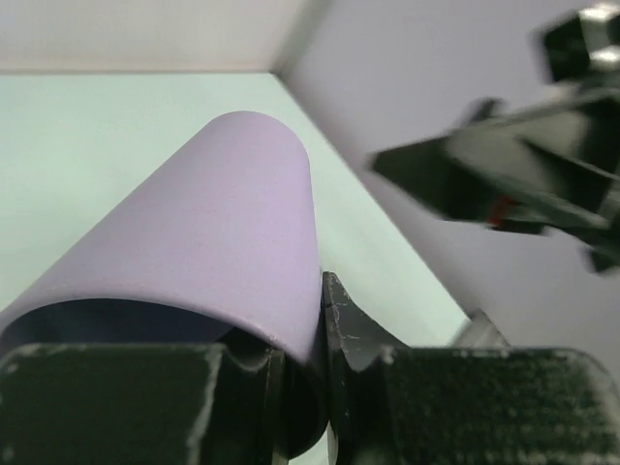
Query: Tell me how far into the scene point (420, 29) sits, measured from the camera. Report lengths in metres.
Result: approximately 0.702 metres
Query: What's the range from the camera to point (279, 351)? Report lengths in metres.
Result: approximately 0.078 metres
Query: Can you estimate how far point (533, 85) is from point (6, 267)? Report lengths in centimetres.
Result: approximately 77.7 centimetres
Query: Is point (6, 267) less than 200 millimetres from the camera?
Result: no
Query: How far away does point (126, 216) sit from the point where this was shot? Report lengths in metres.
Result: approximately 0.095 metres
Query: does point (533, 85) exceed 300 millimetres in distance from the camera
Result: yes
